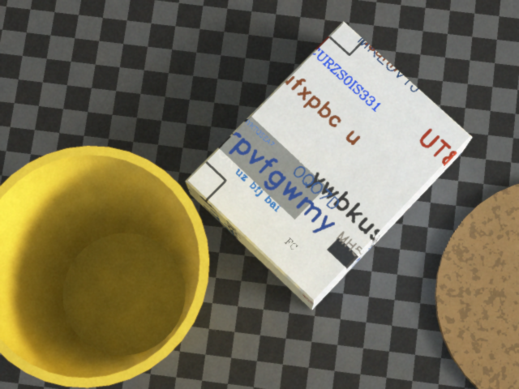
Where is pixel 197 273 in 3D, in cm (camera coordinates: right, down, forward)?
(-2.0, 2.6, 38.1)

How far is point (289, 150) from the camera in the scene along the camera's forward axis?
0.444m

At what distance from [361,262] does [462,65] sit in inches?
3.63

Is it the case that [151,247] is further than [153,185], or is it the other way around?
[151,247]

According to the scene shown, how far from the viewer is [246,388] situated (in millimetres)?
456

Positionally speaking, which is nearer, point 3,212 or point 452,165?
point 3,212

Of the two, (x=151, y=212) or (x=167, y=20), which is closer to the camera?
(x=151, y=212)

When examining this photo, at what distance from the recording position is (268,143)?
17.50 inches

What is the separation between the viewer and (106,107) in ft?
1.569

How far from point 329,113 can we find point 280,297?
0.250 feet

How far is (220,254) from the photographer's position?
466mm

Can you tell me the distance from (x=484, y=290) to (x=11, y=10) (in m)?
0.226

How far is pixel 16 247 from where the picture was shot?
40.5 cm

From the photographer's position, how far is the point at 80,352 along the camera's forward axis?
0.432m

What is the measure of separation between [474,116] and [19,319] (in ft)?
0.657

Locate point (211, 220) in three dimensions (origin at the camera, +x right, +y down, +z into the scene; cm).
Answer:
(-1.9, 1.0, 46.8)

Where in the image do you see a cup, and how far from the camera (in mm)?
(96, 266), 462 mm

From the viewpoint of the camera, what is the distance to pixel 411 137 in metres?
0.444
